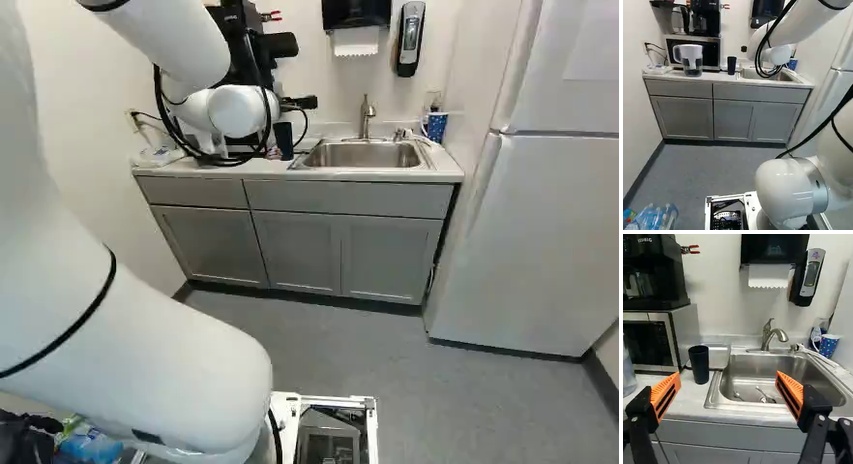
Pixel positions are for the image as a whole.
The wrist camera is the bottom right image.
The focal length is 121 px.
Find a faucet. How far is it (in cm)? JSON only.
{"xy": [767, 337], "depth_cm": 78.1}
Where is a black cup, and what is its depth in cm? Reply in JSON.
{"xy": [698, 364], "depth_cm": 53.2}
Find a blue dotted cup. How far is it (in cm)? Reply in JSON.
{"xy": [828, 345], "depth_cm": 73.6}
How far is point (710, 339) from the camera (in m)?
0.943
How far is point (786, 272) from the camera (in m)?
0.600
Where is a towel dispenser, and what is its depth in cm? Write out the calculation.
Position in the image: (775, 243)
Edge pixels: (741, 242), (807, 242)
Apparent span = 807 - 741 = 66 px
Physical span ~ 28.9 cm
Depth = focal length * physical span / apparent span = 121 * 28.9 / 66 = 53.0 cm
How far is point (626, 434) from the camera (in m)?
0.103
